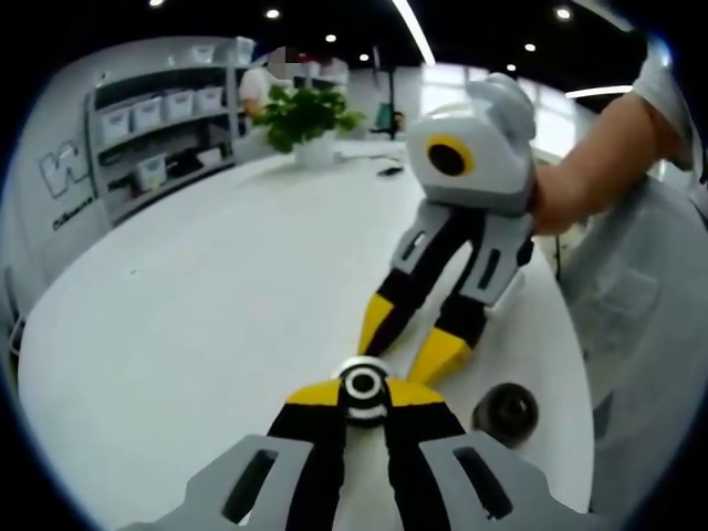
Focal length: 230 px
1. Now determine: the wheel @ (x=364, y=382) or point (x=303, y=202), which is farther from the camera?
Point (x=303, y=202) is the more distant one.
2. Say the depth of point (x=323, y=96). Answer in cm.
It's 58.0 cm away.
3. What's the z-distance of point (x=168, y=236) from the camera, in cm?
Close to 35.7 cm.
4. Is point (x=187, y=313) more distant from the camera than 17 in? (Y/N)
N
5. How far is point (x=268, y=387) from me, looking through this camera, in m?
Estimated at 0.137 m.
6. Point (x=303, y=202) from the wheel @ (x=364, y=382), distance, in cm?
Around 37.7 cm, point to point.
